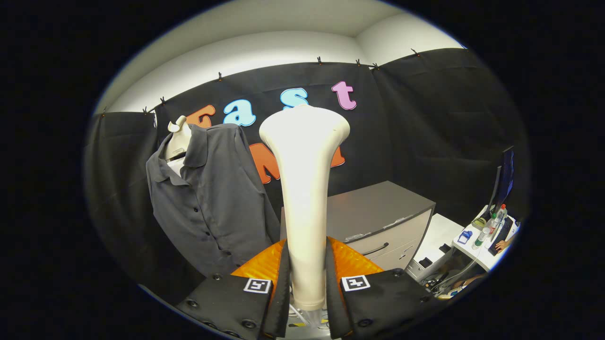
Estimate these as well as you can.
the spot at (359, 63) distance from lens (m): 1.059
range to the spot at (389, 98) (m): 1.100
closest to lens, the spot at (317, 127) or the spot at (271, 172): spot at (317, 127)
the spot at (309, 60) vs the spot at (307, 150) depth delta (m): 0.844
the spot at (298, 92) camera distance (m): 1.011
